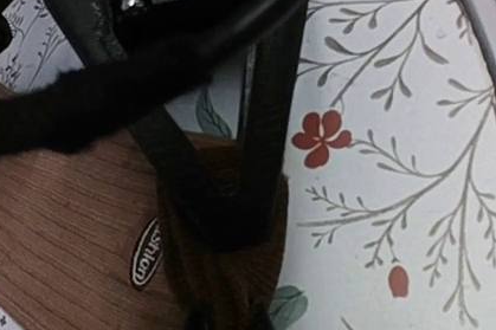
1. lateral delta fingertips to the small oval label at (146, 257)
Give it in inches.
Taken left-right from the claw, the small oval label at (146, 257) is located 1.0 inches to the left.
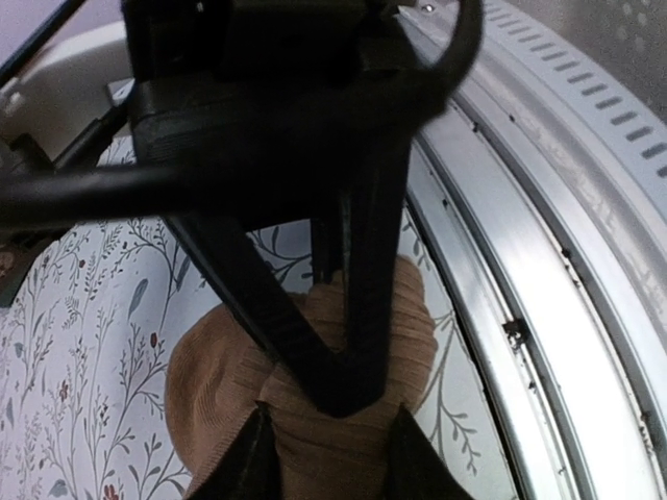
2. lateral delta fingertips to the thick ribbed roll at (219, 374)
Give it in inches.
Taken left-right from the claw, the thick ribbed roll at (219, 374) is located 1.5 inches to the left.
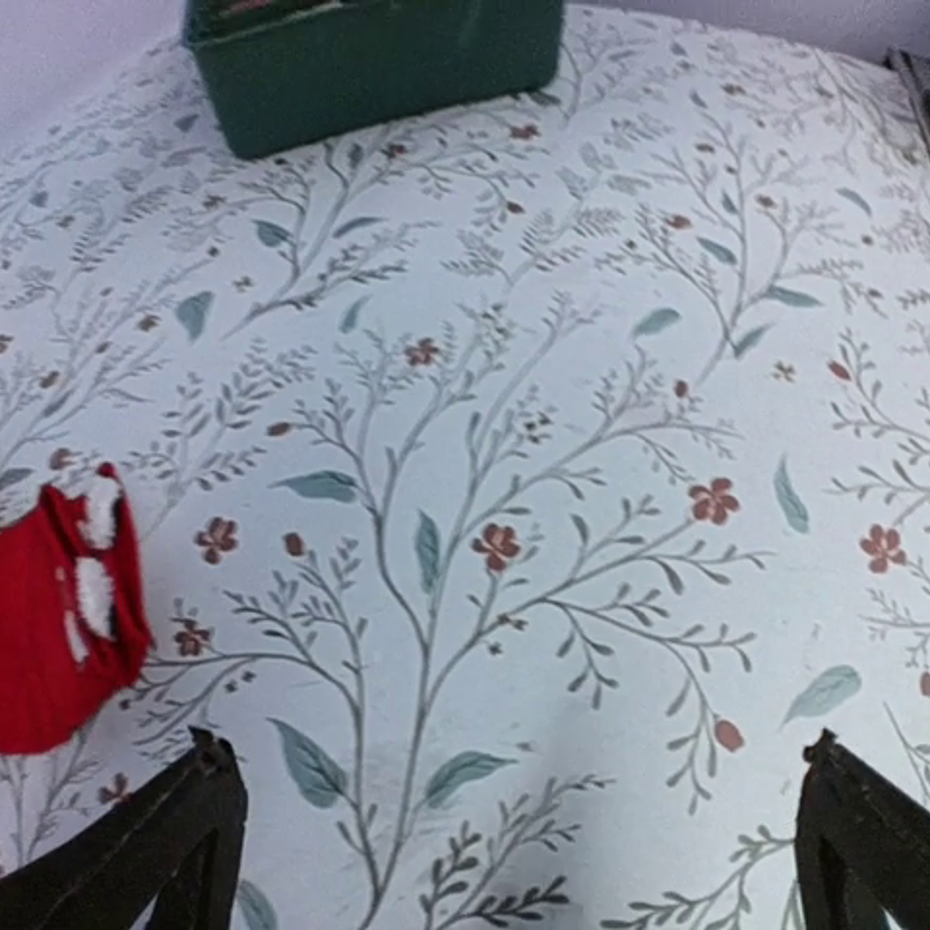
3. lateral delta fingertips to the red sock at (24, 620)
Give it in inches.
Taken left-right from the claw, the red sock at (24, 620) is located 6.5 inches to the left.
